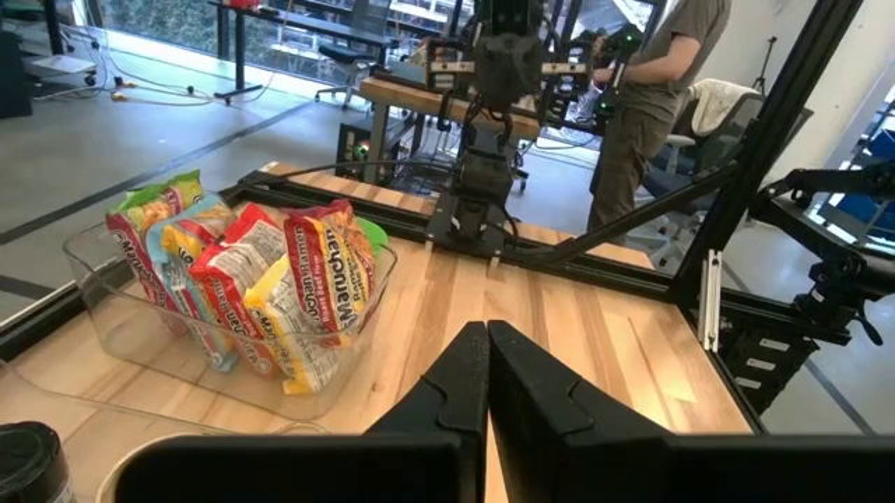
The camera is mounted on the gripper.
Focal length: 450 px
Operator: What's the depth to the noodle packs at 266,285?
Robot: roughly 0.384 m
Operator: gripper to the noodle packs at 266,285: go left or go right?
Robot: left
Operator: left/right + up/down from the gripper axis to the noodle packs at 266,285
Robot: left: 0.168 m, then down: 0.099 m
